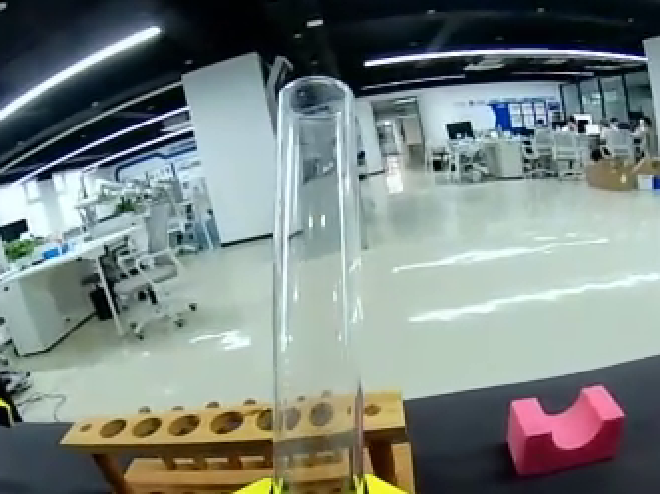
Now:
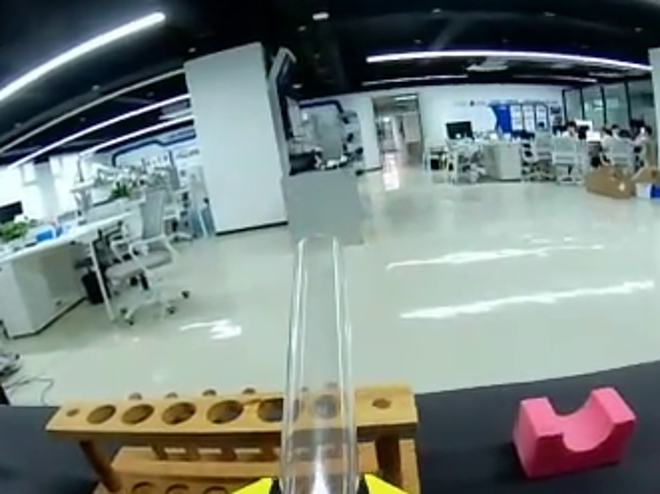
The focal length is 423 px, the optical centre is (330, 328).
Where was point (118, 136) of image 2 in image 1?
[120, 150]
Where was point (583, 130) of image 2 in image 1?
[582, 124]
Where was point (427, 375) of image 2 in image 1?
[429, 379]
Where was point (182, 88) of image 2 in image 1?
[181, 100]
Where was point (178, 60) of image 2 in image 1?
[176, 73]
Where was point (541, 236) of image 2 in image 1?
[545, 233]
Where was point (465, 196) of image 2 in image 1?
[468, 196]
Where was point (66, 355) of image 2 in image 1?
[77, 371]
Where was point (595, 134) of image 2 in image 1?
[594, 128]
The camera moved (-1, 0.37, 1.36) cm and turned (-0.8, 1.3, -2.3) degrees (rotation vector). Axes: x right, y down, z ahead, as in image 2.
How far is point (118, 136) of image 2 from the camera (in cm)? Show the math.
In image 1: (120, 150)
Lens distortion: too large to triangulate
Depth ~ 517.7 cm
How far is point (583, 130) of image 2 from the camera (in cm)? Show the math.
In image 1: (582, 124)
Lens distortion: too large to triangulate
Depth ~ 526.3 cm
